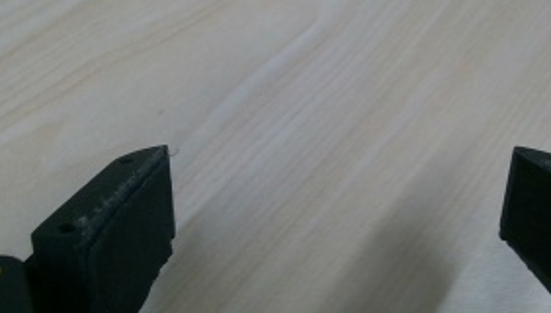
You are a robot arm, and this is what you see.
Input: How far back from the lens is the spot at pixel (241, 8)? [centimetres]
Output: 14.6 centimetres.
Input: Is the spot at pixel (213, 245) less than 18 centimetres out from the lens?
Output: Yep.
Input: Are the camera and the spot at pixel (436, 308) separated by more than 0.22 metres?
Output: Nope.
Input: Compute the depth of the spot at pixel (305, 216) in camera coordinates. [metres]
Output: 0.119 metres.
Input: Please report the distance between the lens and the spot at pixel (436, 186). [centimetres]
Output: 12.3 centimetres.
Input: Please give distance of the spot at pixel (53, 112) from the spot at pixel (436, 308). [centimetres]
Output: 12.1 centimetres.
